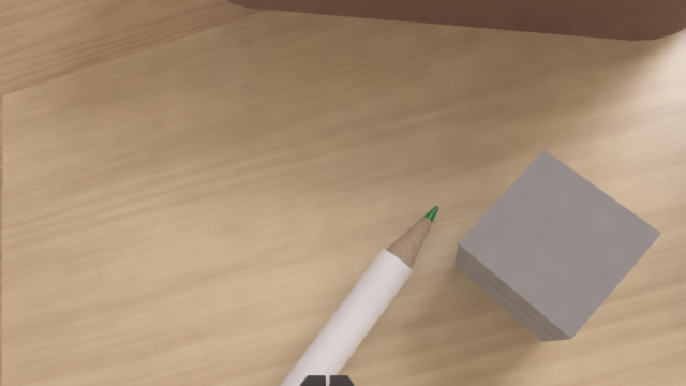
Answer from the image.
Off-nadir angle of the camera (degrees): 20
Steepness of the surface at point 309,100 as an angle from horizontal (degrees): 0
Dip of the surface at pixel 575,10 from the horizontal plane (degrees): 90
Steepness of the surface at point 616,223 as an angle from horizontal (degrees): 0
